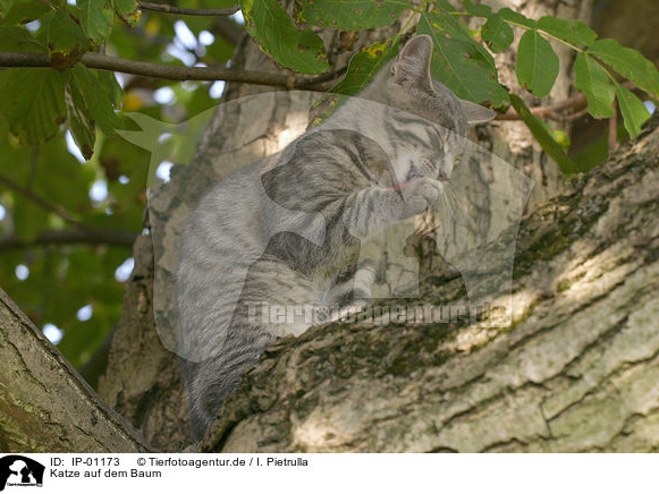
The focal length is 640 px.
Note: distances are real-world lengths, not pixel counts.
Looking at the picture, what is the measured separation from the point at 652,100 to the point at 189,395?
287 centimetres

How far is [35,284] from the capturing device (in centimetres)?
426

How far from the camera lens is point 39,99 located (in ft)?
8.90

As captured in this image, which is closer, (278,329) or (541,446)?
(541,446)

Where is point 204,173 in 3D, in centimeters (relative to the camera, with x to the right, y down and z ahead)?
(-68, -40, 345)

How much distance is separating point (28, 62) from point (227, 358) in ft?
4.46

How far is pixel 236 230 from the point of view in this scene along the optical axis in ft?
9.99

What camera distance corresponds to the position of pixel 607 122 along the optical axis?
449cm

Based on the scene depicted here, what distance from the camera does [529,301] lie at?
1690mm

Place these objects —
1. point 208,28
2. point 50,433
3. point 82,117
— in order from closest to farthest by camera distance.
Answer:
point 50,433 → point 82,117 → point 208,28

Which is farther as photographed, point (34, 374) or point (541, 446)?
point (34, 374)

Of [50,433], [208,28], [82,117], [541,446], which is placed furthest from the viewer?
[208,28]

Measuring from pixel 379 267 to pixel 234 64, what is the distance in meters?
1.61

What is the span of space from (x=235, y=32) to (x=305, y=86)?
218 cm

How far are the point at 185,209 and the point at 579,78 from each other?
2.03 metres

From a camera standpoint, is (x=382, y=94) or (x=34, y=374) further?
(x=382, y=94)

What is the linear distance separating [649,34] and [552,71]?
123 inches

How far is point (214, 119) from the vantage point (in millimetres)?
3678

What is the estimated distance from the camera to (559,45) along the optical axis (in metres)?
3.67

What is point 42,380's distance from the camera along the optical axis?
6.04 feet

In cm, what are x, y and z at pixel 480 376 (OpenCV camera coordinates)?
(38, 33, 160)

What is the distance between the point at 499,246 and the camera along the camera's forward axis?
1.95 metres

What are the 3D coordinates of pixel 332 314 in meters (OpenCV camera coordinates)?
(0.02, 0.31, 2.94)
